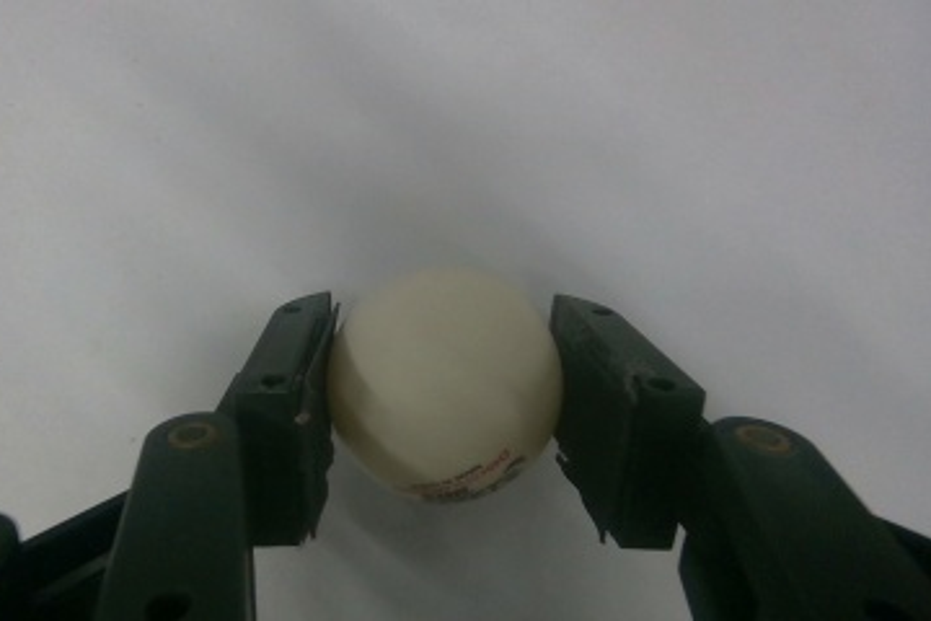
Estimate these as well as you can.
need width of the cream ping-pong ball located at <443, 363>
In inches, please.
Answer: Somewhere near 1.2 inches.
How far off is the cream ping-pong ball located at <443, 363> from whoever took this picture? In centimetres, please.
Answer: Close to 7.0 centimetres.
